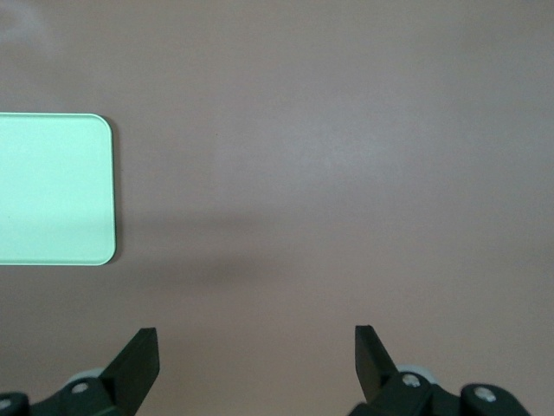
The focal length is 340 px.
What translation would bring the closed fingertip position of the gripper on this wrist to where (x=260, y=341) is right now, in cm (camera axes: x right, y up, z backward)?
(-2.3, -18.4, -45.2)

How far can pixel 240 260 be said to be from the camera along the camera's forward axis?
1.977 ft

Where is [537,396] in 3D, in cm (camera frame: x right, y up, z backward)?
(48.5, -35.2, -62.7)

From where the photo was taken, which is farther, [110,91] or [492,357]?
[492,357]

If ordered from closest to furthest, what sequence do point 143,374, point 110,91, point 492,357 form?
point 143,374
point 110,91
point 492,357

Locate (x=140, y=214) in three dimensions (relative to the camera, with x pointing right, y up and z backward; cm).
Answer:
(-24.7, -0.9, -59.5)

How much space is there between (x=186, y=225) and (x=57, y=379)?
381 millimetres

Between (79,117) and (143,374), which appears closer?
(143,374)

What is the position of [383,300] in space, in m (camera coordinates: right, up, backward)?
(0.190, -0.166, -0.610)

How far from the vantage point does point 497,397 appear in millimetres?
92

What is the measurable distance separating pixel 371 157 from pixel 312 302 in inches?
11.03

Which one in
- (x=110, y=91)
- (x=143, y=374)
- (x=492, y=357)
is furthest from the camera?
(x=492, y=357)

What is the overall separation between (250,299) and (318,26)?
1.613ft

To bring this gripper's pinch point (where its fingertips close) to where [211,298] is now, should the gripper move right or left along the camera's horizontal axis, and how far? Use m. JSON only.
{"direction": "left", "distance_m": 0.112}

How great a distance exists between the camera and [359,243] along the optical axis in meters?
0.601

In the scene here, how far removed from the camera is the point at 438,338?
2.023ft

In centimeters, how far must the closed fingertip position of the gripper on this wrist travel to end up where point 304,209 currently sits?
43.9

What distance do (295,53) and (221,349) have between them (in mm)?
545

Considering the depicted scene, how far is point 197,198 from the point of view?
59.3 cm

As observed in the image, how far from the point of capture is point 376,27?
56.8cm

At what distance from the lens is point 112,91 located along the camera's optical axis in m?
0.576

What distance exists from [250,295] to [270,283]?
0.042 metres

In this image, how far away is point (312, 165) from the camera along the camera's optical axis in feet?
1.931

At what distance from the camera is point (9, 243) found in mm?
594

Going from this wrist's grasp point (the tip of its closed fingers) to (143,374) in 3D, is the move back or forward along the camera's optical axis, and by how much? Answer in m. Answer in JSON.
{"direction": "back", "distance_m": 0.031}

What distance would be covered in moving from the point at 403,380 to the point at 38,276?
27.28 inches

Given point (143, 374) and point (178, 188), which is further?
point (178, 188)
